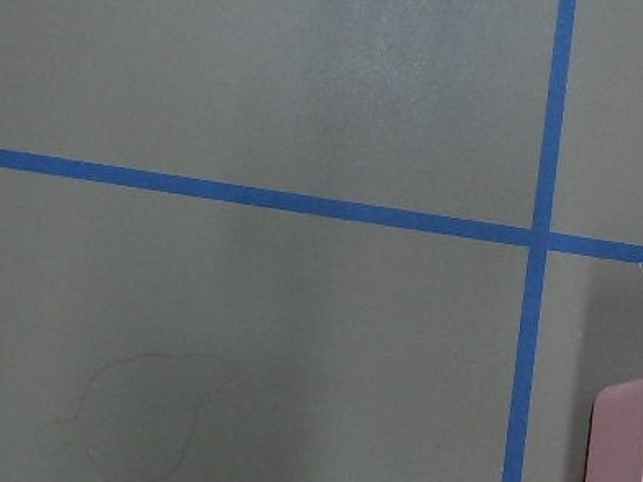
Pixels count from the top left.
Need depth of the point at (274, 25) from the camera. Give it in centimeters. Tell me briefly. Somewhere near 44.0 centimeters.
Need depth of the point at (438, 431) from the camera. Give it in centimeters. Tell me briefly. Somewhere near 39.8 centimeters.
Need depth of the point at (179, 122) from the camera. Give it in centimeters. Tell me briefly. Somewhere near 43.2 centimeters.
